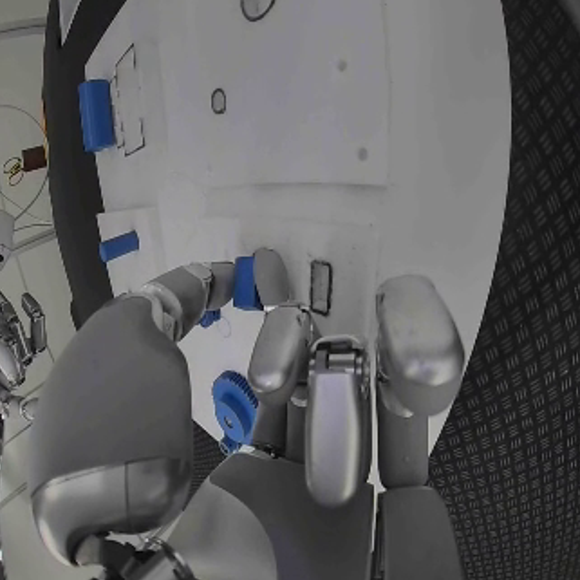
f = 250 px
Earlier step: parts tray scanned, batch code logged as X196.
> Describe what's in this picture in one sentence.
A grey robotic hand reaches over a white work surface with marked outlines, holding a blue block near a blue gear and other blue parts.
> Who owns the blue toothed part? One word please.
Unknown
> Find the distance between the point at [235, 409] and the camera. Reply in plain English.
It's 16.1cm away.
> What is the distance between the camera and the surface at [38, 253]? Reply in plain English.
The camera is 88.7cm from the surface at [38, 253].
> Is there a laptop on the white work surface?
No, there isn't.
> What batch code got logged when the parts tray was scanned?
The logged batch code was X196.
